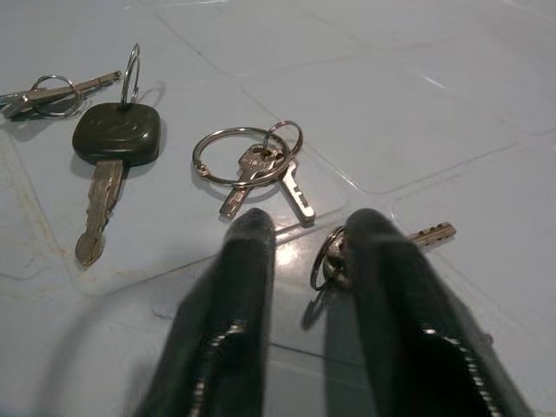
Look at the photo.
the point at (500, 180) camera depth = 155 mm
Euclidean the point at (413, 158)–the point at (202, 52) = 137 mm
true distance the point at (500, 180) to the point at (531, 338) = 74 mm
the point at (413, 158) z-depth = 160 mm
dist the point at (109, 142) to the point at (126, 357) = 80 mm
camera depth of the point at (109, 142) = 134 mm
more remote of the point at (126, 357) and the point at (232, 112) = the point at (232, 112)
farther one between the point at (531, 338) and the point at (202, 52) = the point at (202, 52)
